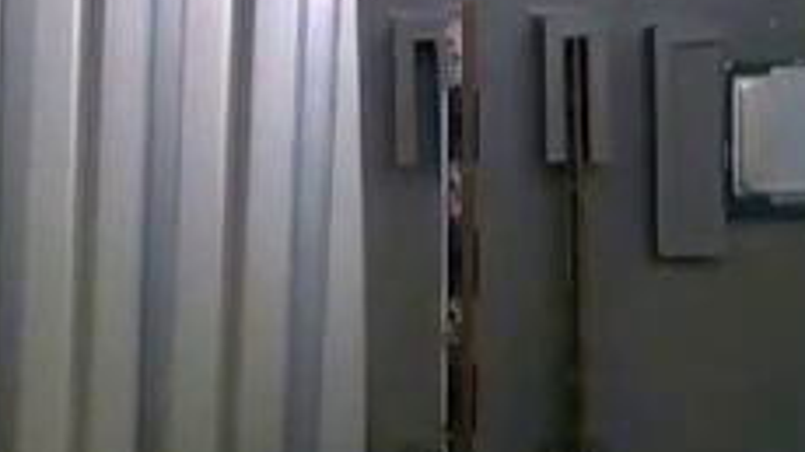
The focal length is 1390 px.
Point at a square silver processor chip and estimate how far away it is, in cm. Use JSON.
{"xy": [796, 113], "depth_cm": 33.5}
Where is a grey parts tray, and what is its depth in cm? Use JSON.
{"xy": [789, 355], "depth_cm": 35.0}
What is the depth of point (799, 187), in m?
0.337
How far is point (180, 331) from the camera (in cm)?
36.2
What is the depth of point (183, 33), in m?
0.355
